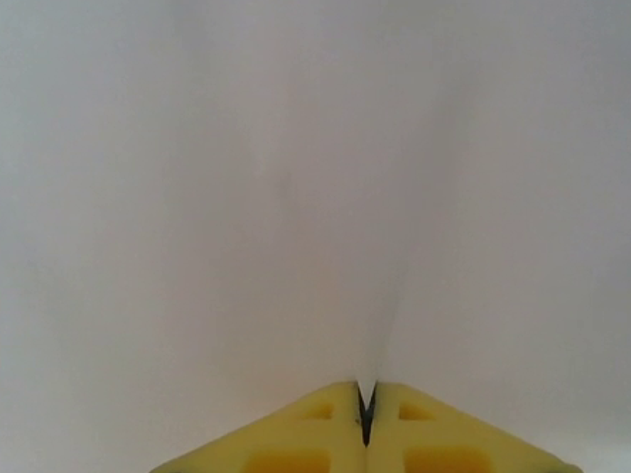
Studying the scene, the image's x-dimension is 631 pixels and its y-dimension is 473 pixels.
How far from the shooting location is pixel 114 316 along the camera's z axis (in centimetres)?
12.9

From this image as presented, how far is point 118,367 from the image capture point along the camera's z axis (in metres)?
0.13

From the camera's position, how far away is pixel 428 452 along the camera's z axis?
0.234 ft

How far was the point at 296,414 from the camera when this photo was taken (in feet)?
0.27

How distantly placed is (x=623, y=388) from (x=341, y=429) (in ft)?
0.24

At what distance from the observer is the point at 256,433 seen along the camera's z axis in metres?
0.08

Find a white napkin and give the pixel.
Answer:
(365, 114)

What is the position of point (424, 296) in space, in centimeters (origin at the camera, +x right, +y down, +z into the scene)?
(2.3, 1.3, 11.8)

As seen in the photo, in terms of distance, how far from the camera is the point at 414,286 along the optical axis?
11.8 cm

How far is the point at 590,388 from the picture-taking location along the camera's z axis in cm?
11.6

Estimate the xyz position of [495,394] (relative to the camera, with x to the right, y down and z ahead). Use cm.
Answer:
(3.8, 3.4, 11.8)

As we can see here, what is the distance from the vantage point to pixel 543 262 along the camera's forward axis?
114mm
